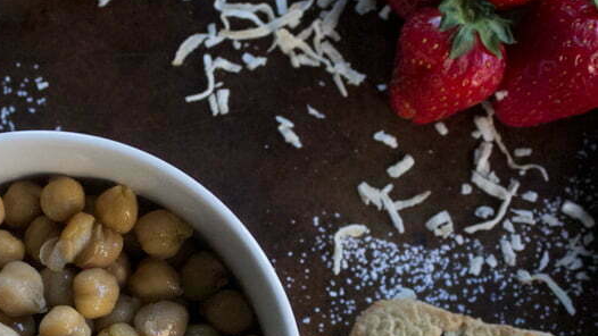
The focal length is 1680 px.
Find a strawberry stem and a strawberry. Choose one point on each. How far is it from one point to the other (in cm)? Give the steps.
Strawberry stem: at (473, 22), depth ~ 39.5 cm
Strawberry: at (448, 58), depth ~ 39.5 cm
Offset in the image plane ~ 1.0 cm
Depth offset = 39.5 - 39.5 = 0.0 cm
Distance = sqrt(offset in the image plane**2 + depth offset**2) = sqrt(1.0**2 + 0.0**2) = 1.0 cm
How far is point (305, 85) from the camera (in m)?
0.41
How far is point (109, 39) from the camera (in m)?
0.41
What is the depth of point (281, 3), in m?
0.41
